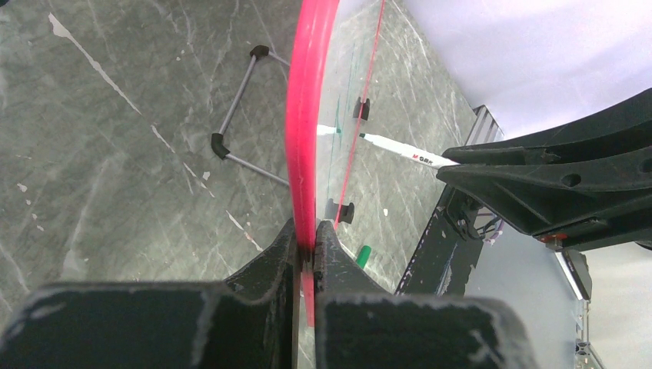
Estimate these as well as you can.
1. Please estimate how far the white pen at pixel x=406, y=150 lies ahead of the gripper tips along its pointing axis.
0.092m
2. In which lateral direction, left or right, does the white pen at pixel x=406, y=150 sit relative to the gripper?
Right
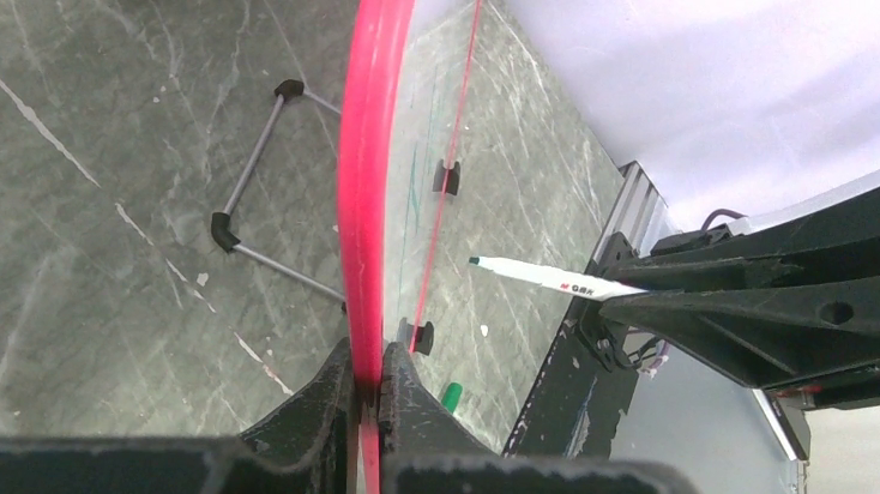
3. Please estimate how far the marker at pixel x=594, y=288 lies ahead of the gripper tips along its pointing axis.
0.063m
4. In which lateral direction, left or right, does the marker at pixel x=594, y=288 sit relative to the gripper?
Right
